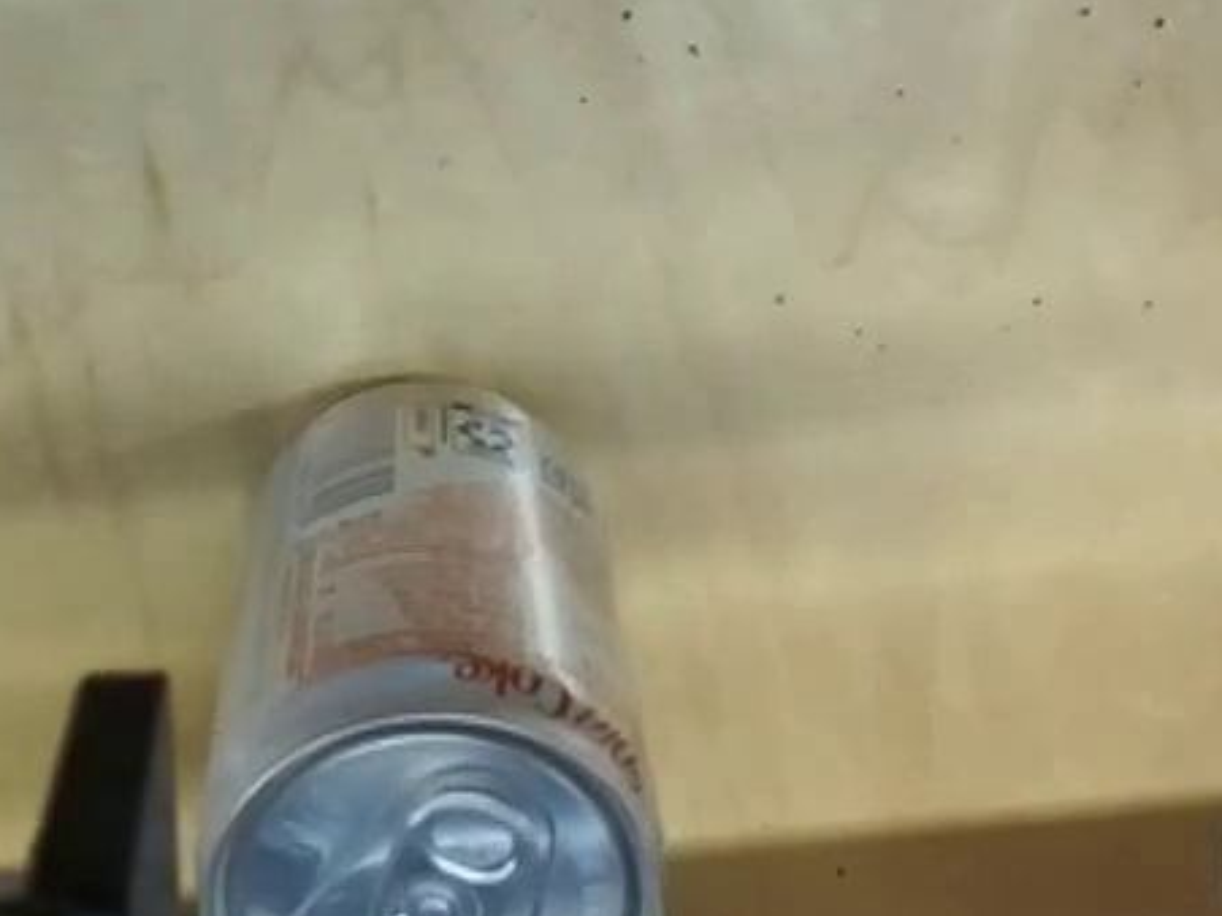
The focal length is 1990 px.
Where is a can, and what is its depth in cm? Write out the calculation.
Pixel: (453, 605)
Endpoints: (212, 741), (638, 741)
Span in the image = 638 - 212 = 426 px
True span: about 5.0 cm
Distance from the camera = focal length * true span / span in the image = 1990 * 5.0 / 426 = 23.4 cm
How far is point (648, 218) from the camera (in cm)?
30.1
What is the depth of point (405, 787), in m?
0.222
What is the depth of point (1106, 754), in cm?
33.3
